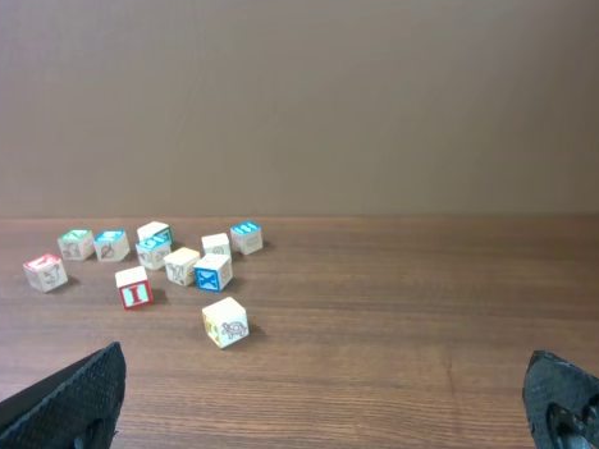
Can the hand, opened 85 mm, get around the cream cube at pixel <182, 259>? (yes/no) yes
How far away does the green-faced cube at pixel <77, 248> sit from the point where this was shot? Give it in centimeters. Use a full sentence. The camera is separated from the green-faced cube at pixel <77, 248> by 53.3 cm.
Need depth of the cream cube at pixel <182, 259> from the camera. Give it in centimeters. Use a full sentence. The cream cube at pixel <182, 259> is at a depth of 47.2 cm.
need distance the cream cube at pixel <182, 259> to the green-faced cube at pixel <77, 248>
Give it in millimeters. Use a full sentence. Taking depth into account, the cream cube at pixel <182, 259> and the green-faced cube at pixel <77, 248> are 169 mm apart.
